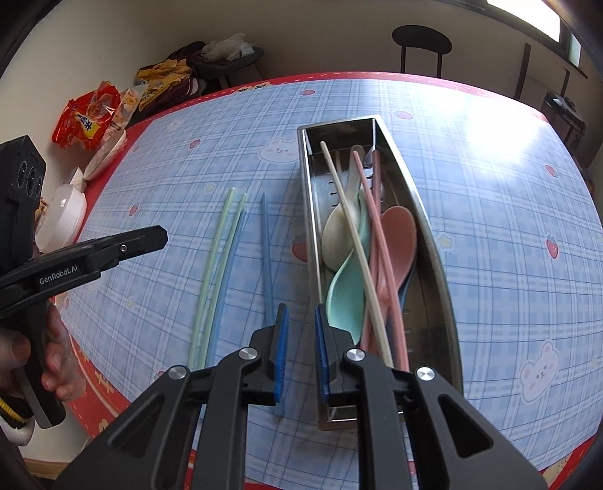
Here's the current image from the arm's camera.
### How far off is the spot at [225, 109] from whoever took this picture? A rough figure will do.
about 39 centimeters

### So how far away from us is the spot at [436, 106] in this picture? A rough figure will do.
about 27 centimeters

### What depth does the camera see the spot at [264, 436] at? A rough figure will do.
about 15 centimeters

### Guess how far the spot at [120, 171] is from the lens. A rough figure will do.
about 43 centimeters

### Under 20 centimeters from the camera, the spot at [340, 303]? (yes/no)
yes

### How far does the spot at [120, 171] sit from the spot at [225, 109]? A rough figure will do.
about 32 centimeters

